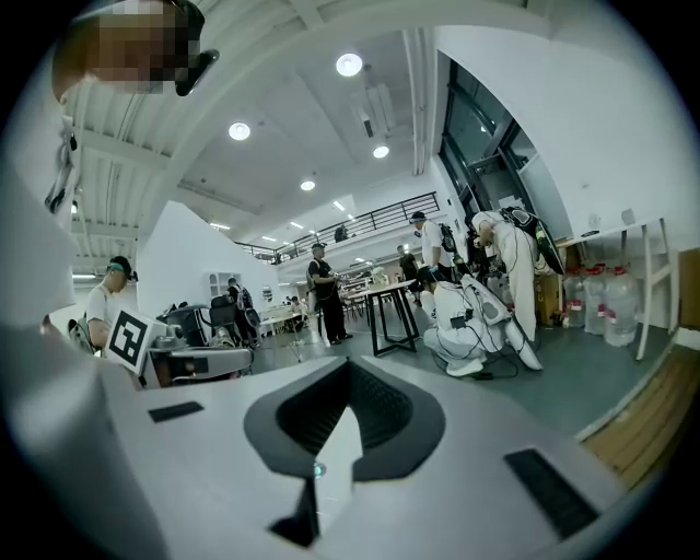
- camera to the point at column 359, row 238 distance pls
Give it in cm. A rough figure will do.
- About 641 cm from the camera.
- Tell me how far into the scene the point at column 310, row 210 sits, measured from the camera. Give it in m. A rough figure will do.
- I'd say 7.70 m.
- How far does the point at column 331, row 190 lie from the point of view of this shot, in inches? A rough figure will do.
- That's 275 in.
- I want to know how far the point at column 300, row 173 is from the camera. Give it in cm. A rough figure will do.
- Approximately 588 cm.
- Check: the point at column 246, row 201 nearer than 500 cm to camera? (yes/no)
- No.
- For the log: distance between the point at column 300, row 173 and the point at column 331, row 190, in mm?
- Looks like 1650 mm.
